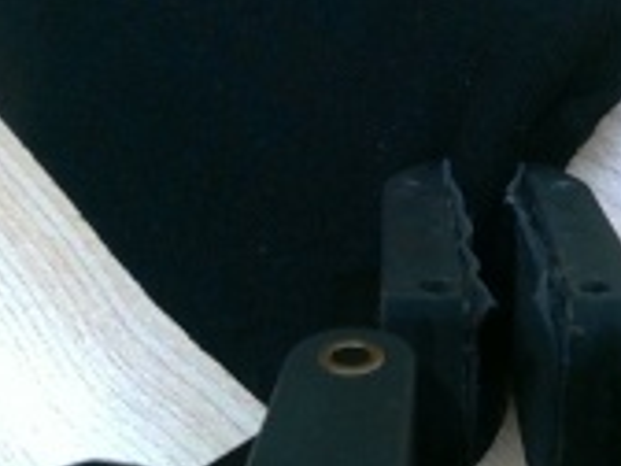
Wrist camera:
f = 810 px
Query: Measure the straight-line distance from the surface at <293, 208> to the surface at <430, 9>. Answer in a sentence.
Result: The real-world distance between the surface at <293, 208> and the surface at <430, 9> is approximately 0.032 m.
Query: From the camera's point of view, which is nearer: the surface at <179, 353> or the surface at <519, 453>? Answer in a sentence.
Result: Of the surface at <179, 353> and the surface at <519, 453>, the one in front from the camera's view is the surface at <519, 453>.
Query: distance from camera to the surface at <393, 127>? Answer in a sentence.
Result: In this image, the depth of the surface at <393, 127> is roughly 0.103 m.
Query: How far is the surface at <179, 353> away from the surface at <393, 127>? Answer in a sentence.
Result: A straight line from the surface at <179, 353> to the surface at <393, 127> would be 0.052 m long.
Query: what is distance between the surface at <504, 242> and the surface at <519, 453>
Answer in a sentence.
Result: The segment joining the surface at <504, 242> and the surface at <519, 453> has a length of 0.028 m.
